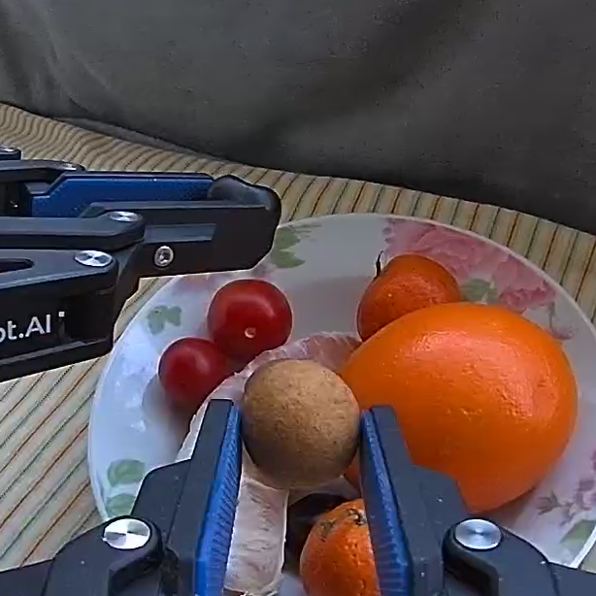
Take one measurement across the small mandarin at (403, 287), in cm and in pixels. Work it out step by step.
Physical span ~ 3.5 cm
Edges: (357, 308), (447, 269)
Apparent span = sqrt((447 - 357)**2 + (308 - 269)**2) = 98 px
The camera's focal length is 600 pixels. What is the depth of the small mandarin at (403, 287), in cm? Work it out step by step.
Distance = focal length * physical span / apparent span = 600 * 3.5 / 98 = 21.4 cm
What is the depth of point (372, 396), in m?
0.16
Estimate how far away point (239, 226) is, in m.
0.15
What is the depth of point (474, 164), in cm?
27.0
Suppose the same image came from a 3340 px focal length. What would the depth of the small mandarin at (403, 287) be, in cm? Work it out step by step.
Distance = focal length * physical span / apparent span = 3340 * 3.5 / 98 = 119.3 cm
